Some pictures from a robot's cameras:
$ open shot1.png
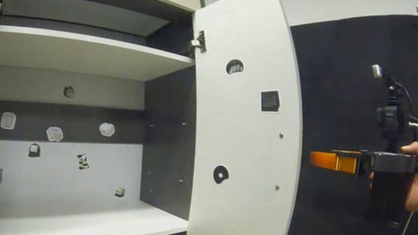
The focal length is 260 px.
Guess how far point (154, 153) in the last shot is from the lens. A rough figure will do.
702 millimetres.
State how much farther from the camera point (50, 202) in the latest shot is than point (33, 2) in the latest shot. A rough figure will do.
93 millimetres.
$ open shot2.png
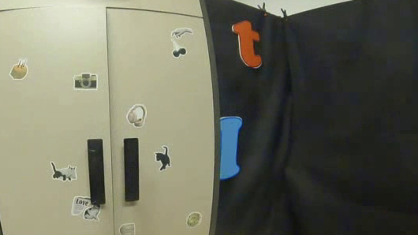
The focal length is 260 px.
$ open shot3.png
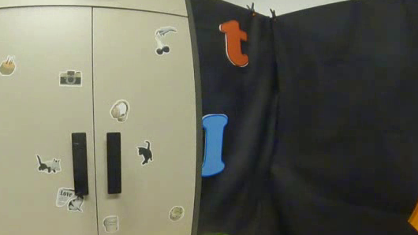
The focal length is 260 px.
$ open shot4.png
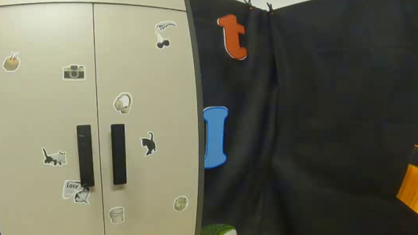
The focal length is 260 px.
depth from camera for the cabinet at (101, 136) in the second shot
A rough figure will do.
442 millimetres.
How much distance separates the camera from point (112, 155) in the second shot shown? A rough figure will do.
452 millimetres.
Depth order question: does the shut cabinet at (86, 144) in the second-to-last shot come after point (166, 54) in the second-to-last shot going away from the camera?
No.
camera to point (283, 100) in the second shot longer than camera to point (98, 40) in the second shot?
Yes.
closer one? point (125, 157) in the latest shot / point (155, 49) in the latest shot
Point (125, 157) in the latest shot.
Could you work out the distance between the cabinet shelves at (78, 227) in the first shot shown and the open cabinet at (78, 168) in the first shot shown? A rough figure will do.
222 millimetres.
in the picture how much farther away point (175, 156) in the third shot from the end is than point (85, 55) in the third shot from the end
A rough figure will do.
82 millimetres.
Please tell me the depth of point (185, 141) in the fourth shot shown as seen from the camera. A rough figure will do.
583 millimetres.
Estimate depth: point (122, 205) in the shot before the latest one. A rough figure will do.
483 millimetres.
